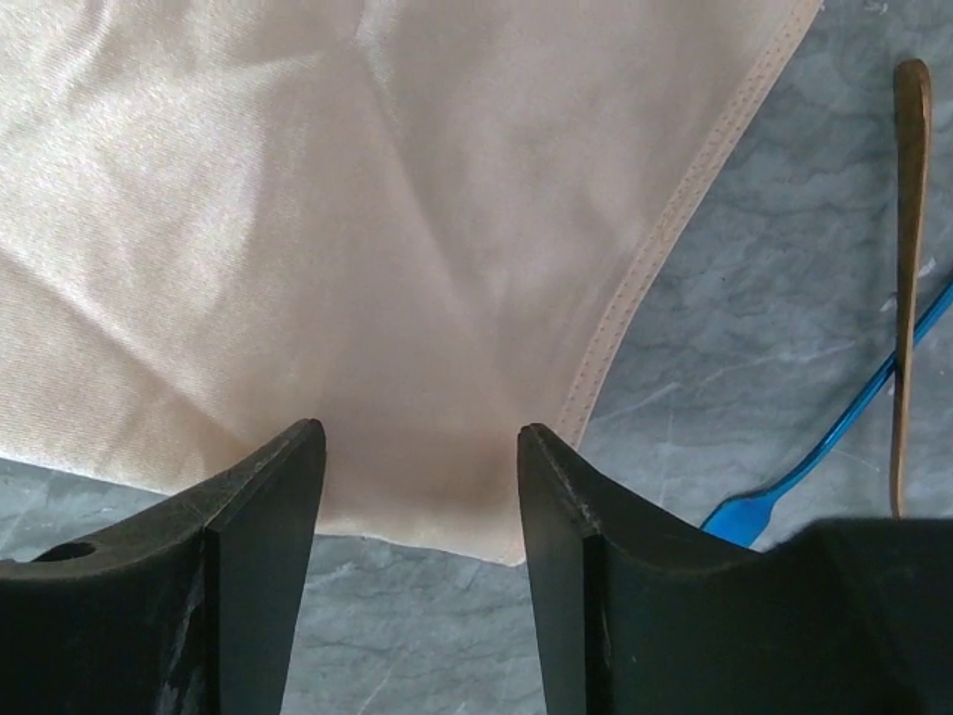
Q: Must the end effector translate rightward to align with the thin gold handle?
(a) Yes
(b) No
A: a
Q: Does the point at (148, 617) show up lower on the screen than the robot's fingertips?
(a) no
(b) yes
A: b
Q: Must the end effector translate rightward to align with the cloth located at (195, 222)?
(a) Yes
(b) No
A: b
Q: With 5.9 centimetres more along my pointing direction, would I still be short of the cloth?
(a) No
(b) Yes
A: a
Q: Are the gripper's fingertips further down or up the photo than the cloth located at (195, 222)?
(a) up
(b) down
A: b
